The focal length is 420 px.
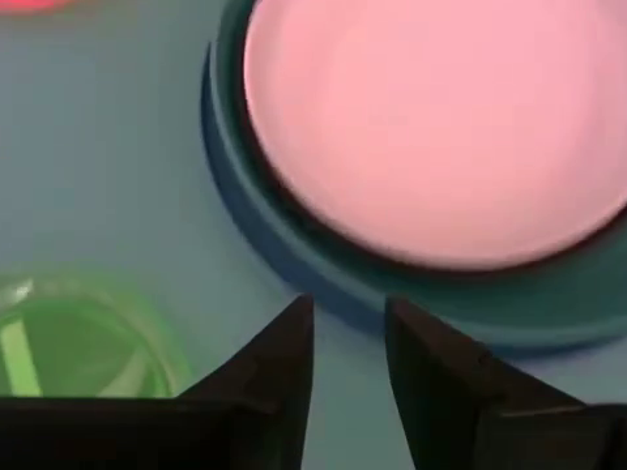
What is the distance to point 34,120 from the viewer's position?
8.81 inches

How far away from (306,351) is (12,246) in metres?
0.196

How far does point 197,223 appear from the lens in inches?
8.18

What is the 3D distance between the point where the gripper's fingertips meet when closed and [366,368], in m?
0.091

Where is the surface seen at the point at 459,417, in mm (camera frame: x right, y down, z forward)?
(22, 28, 64)

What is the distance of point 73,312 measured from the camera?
0.196 m

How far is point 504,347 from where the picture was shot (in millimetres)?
179

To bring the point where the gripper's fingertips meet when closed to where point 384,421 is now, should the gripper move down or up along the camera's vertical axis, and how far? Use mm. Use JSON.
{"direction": "down", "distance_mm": 61}

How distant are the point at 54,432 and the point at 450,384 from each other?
55 mm

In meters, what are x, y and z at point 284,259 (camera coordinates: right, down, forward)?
(-0.013, 0.011, 0.186)

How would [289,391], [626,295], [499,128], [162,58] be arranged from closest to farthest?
[289,391]
[626,295]
[499,128]
[162,58]

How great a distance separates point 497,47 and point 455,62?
0.022 metres

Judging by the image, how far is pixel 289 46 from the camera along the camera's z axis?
199 mm

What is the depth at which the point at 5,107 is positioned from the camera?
0.226 meters

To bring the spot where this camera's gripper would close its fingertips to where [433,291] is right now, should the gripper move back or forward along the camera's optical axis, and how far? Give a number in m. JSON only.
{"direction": "forward", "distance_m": 0.063}

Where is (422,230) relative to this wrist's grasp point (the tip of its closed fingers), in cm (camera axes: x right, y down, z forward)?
(3.6, -2.2, 6.5)

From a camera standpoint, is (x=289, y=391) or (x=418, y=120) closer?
(x=289, y=391)

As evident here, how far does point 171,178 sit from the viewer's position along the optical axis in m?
0.215

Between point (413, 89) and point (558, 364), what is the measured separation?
14.1 centimetres

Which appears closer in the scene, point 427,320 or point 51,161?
point 427,320

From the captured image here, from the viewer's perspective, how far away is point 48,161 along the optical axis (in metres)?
0.217

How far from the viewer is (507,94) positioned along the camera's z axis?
7.95 inches

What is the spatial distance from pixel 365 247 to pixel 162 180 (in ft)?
0.368

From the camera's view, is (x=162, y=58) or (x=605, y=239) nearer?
(x=605, y=239)

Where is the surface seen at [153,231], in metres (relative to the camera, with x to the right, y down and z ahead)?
(-0.079, -0.002, 0.207)

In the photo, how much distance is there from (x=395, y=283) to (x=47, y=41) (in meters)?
0.235

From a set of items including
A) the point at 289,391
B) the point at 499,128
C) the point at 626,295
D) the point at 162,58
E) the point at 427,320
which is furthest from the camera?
the point at 162,58
